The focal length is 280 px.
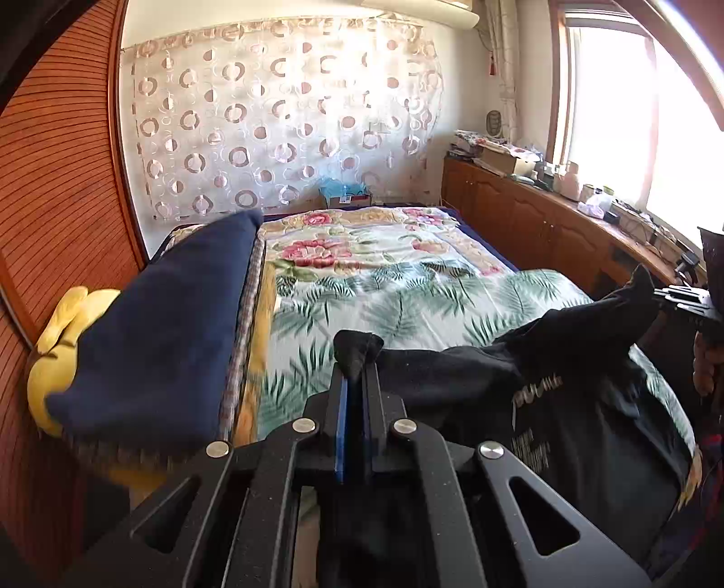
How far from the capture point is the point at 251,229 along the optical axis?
0.961 ft

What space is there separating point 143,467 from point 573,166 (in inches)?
79.35

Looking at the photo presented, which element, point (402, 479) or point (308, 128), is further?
point (308, 128)

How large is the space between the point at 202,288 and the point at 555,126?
7.049 feet

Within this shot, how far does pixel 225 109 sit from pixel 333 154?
2.700ft

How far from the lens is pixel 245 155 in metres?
1.560

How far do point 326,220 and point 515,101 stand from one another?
1.721 metres

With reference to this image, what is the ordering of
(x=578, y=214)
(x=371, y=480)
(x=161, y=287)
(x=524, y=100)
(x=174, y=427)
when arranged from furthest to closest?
(x=524, y=100) → (x=578, y=214) → (x=161, y=287) → (x=174, y=427) → (x=371, y=480)

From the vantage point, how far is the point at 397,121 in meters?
1.676

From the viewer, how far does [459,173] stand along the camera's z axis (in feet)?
5.981

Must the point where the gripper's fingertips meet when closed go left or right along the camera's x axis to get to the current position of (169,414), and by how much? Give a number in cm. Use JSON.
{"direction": "left", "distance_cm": 11.1}

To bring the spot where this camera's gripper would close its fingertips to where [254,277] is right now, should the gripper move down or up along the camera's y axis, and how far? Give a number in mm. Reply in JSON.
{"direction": "up", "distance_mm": 64}

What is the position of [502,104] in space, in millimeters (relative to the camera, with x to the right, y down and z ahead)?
(1113, -1522, 1507)

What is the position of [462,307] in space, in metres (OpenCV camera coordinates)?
(0.146, 0.003, 0.367)

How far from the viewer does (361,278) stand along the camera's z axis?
88.3 centimetres

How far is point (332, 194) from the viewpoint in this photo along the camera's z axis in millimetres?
1753

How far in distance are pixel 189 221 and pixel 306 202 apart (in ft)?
2.842

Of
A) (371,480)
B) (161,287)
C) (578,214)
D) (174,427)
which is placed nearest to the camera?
(371,480)

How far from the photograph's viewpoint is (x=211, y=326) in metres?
0.190

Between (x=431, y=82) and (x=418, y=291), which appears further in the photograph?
(x=431, y=82)

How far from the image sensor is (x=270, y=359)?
290 millimetres

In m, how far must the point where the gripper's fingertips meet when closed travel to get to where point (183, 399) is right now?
0.109

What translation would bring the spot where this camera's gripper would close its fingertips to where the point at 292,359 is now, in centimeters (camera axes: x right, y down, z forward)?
(-6.7, 2.4, 16.0)

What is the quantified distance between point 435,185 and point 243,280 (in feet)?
7.114

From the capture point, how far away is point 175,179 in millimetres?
1470

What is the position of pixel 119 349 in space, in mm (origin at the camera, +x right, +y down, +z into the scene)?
(-197, 37, 169)
